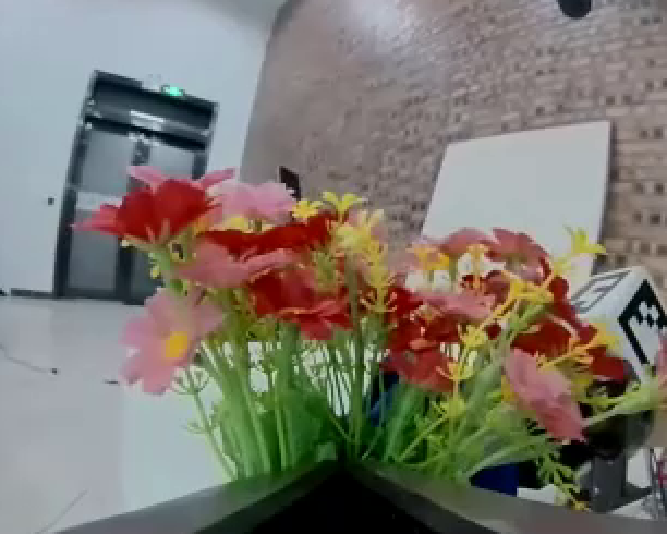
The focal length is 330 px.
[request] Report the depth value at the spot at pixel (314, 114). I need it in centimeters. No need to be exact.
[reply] Looks like 333 cm.
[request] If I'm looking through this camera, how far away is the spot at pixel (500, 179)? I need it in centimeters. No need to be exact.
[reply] I'd estimate 149 cm.
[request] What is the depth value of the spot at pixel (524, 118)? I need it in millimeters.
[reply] Looks like 1512 mm.
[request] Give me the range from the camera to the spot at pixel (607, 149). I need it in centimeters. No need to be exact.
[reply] Estimated at 110 cm.
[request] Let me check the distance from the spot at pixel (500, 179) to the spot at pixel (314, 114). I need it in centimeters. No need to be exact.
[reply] Straight line: 239 cm.
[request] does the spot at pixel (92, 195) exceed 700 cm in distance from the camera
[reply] No.
